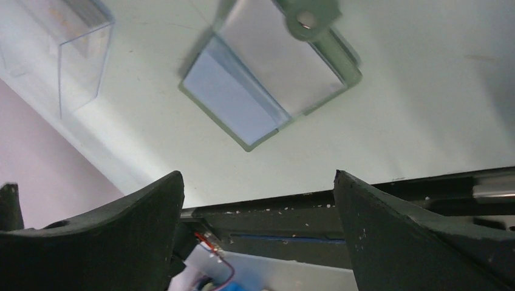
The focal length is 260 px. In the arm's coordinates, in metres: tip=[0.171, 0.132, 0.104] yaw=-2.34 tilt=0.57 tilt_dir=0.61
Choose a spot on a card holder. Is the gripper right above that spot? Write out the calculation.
Card holder: at (266, 79)
Where the gripper would land: (322, 97)
Offset right in the image ≈ -0.050 m
Offset up in the image ≈ 0.002 m
Image right, in the arm's axes = (cos(yaw), sin(yaw)) = (cos(-2.34), sin(-2.34)) = (-0.696, -0.718)
Image up, in the arm's axes = (-sin(yaw), cos(yaw)) = (0.718, -0.696)
Move = offset right × image right + offset up × image up = -0.050 × (-0.696, -0.718) + 0.002 × (0.718, -0.696) = (0.036, 0.035) m
Target = tip + move = (0.171, 0.132) + (0.036, 0.035) = (0.207, 0.167) m
Length of the move = √(0.036² + 0.035²) = 0.050 m
Lined up (within 0.02 m)? 0.050 ≥ 0.02, so no
